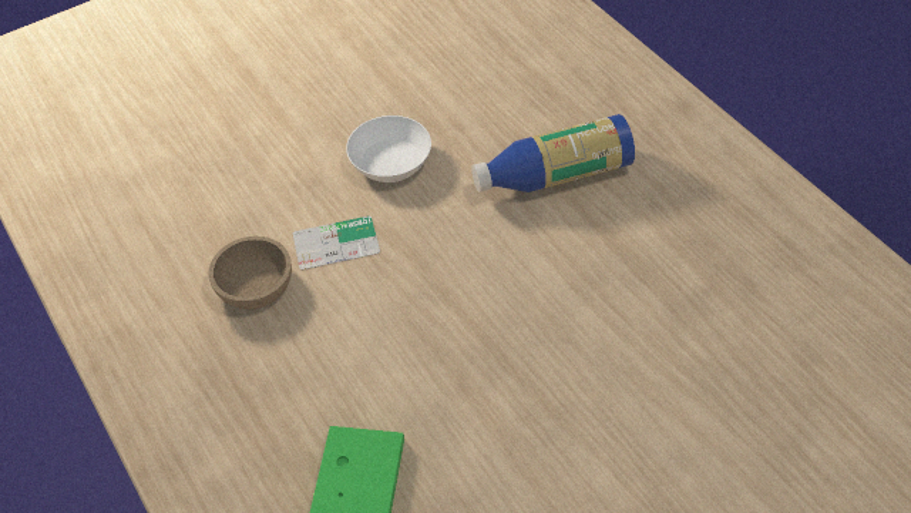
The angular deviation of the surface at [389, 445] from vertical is 90 deg.
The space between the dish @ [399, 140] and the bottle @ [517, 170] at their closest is 54 mm.
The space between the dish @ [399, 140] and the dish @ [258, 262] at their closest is 127 mm.
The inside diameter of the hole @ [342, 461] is 11 mm.
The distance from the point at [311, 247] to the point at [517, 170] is 233 mm.
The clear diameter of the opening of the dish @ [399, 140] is 92 mm.
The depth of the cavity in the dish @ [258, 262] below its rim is 24 mm.
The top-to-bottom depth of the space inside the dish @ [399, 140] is 24 mm.
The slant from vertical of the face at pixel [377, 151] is 89 deg.
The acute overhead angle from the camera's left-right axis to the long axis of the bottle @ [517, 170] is 18 deg.
